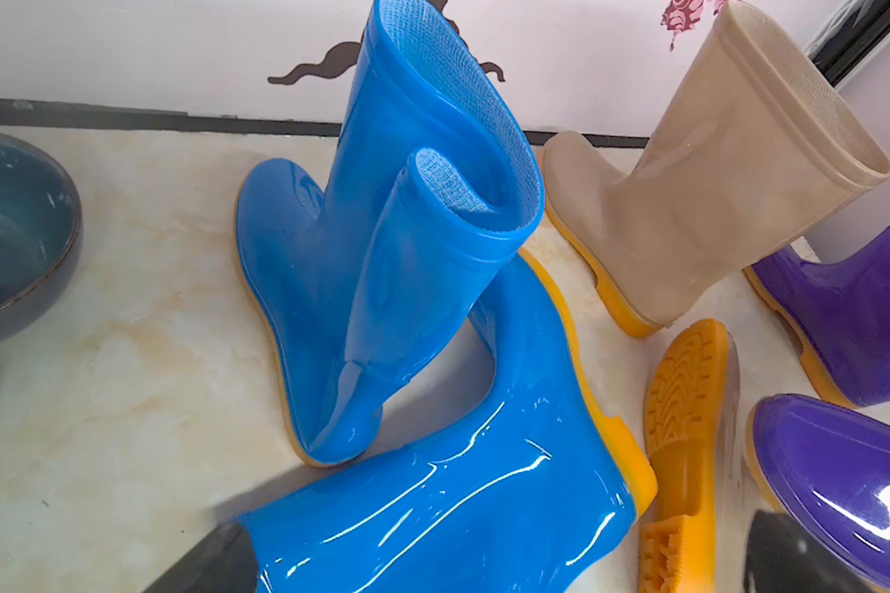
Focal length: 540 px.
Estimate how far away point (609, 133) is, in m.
0.788
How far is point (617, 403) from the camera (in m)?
0.500
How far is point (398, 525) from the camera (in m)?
0.345
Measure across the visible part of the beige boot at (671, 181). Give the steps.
Physical span ≈ 25.7 cm
Edges: (575, 246), (824, 78)
Span in the image = √((824 − 575)² + (246 − 78)²) = 300 px
